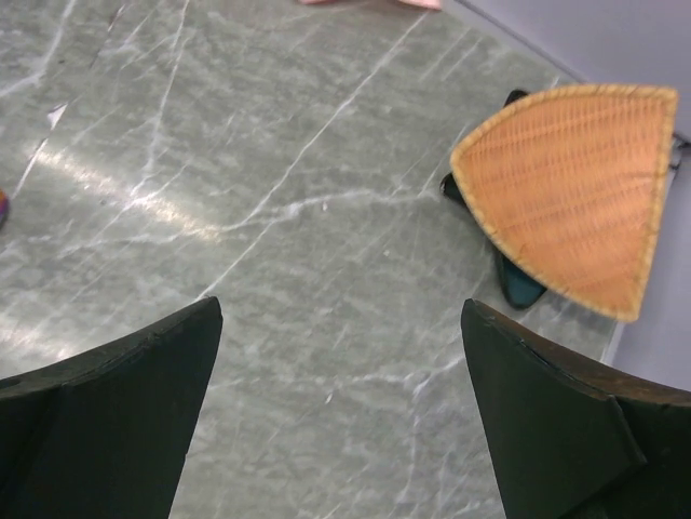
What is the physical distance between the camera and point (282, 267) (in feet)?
1.350

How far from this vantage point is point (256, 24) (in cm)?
42.6

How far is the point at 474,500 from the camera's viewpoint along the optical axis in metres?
0.424

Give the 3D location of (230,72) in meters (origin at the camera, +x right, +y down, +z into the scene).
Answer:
(-0.122, -0.182, 0.418)

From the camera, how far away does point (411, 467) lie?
41.7 cm

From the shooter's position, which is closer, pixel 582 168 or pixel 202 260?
pixel 202 260

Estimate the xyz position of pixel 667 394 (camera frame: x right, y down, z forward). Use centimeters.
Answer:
(5.2, 2.3, 7.0)

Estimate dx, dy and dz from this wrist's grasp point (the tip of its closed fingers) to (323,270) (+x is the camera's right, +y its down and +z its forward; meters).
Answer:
(-0.024, -0.005, 0.269)

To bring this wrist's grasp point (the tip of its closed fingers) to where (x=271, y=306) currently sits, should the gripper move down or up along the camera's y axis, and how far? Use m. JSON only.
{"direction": "down", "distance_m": 0.029}

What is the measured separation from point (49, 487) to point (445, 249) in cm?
40.0

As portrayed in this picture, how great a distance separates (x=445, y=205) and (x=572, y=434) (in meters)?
0.383

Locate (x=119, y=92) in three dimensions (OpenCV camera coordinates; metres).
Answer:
(-0.223, -0.156, 0.399)

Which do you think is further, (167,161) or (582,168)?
(582,168)

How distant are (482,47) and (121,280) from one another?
442 mm

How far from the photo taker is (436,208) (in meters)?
0.442

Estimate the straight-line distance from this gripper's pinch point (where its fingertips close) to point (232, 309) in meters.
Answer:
0.276

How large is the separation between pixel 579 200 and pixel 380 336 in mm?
244

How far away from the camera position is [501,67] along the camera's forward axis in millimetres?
466

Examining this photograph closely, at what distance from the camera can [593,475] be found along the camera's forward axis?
0.222ft

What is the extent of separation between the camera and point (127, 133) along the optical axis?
39.8cm

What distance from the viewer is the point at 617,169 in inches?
16.64

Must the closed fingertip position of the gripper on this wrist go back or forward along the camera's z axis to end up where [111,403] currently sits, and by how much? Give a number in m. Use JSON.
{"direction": "back", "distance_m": 0.065}

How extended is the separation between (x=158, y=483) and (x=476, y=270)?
0.385 m

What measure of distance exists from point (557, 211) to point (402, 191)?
0.521 feet
